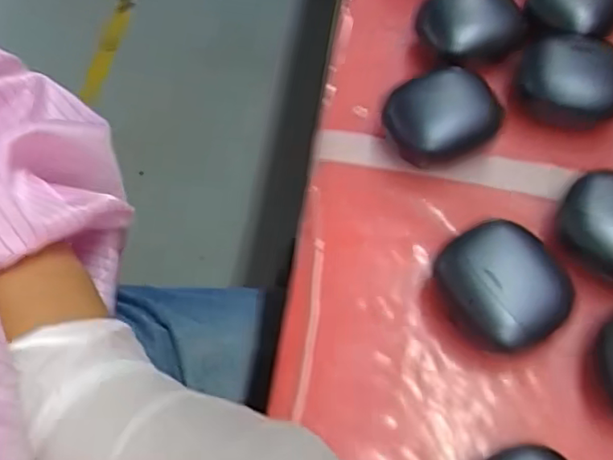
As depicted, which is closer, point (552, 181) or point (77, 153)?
point (77, 153)

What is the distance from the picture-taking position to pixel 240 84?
1.82m

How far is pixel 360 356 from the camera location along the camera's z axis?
265 millimetres

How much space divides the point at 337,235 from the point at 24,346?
15.4cm

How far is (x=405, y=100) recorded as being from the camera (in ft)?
0.98

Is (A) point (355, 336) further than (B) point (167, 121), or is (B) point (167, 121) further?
(B) point (167, 121)

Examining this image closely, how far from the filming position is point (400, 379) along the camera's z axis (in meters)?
0.26

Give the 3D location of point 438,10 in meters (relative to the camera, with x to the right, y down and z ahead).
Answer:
(0.070, -0.117, 0.325)

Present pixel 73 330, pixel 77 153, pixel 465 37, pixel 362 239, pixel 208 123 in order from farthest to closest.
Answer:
1. pixel 208 123
2. pixel 465 37
3. pixel 362 239
4. pixel 77 153
5. pixel 73 330

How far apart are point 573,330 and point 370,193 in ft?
0.36

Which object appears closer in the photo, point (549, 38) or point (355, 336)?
point (355, 336)

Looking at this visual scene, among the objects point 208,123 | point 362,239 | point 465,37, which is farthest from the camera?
point 208,123

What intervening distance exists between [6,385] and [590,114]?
28.7 centimetres

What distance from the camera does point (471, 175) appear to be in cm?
31.0

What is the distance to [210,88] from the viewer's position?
6.010 feet

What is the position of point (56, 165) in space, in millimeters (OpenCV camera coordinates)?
(-103, -27, 250)

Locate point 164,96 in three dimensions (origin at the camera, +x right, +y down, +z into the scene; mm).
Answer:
(-462, -436, 1980)

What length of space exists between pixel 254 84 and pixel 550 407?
1.61 metres

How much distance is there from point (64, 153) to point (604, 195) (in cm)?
23.1

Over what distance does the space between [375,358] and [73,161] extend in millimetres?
153

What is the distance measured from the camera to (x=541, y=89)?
1.001 ft

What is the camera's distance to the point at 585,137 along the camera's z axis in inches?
12.45

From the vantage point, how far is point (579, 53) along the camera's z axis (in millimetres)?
304
